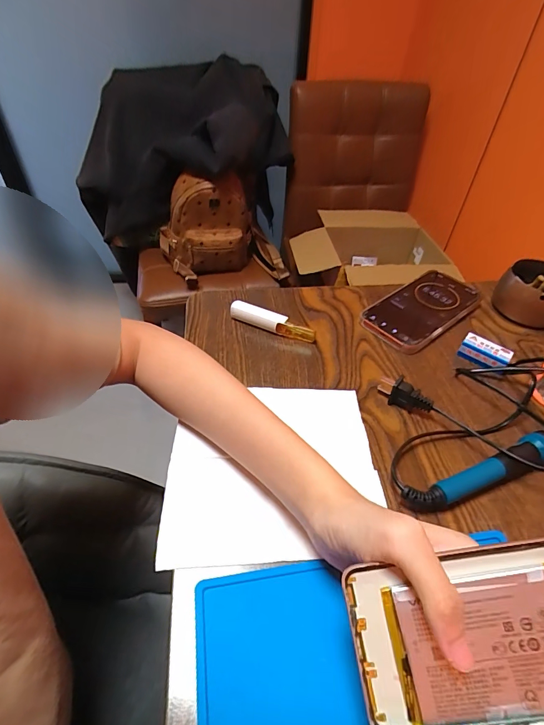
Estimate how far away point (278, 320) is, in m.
0.429
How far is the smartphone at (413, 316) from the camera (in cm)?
47.3
